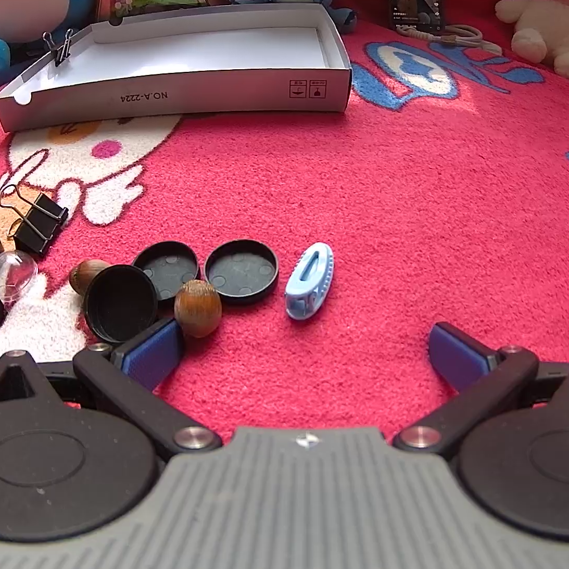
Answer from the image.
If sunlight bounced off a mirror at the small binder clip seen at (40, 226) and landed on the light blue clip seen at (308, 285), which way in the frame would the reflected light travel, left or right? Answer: Right
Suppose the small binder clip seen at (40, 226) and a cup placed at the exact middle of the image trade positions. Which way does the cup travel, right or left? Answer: Left
